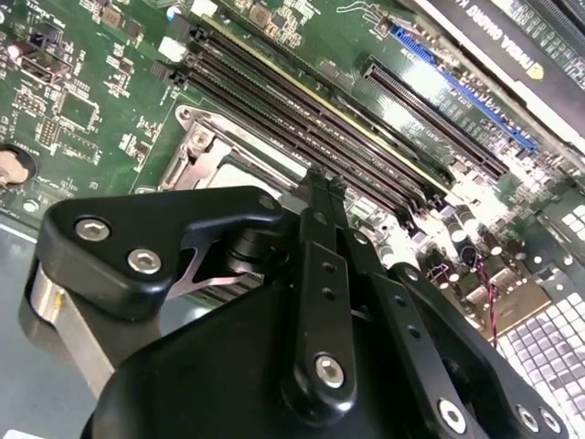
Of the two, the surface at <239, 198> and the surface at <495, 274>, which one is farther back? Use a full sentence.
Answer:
Of the surface at <239, 198> and the surface at <495, 274>, the one sitting further away is the surface at <495, 274>.
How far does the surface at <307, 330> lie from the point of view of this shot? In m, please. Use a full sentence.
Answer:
The distance between the lens and the surface at <307, 330> is 0.069 metres.
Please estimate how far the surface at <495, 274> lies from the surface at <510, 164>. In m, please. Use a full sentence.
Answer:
Going straight from the surface at <495, 274> to the surface at <510, 164> covers 0.066 metres.
